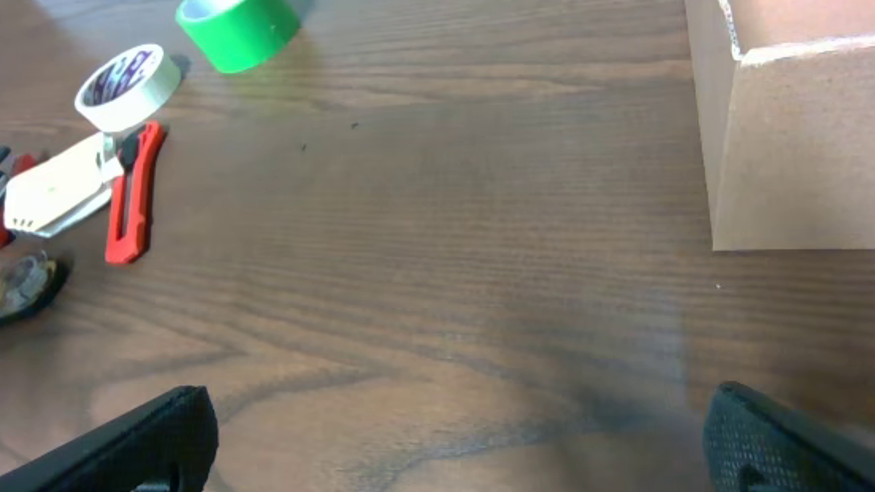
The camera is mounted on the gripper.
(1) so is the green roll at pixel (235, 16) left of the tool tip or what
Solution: Yes.
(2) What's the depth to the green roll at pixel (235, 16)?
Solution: 40.3 cm.
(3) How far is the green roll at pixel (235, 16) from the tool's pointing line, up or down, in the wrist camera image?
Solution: 6.1 cm up.
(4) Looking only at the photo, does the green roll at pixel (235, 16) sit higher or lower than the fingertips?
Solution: Higher.
